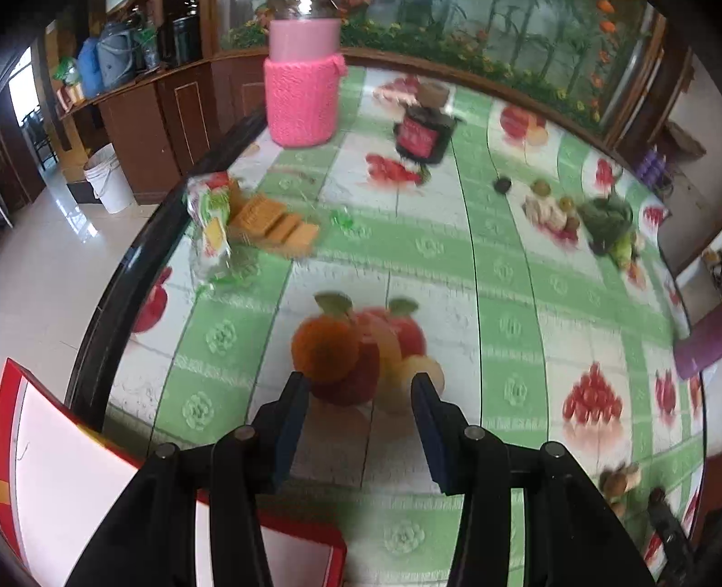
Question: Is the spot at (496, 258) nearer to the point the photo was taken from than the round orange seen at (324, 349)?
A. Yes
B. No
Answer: B

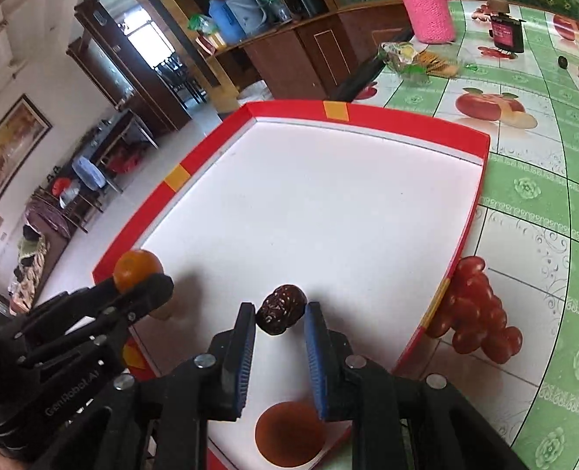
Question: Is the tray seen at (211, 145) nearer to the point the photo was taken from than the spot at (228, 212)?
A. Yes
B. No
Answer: B

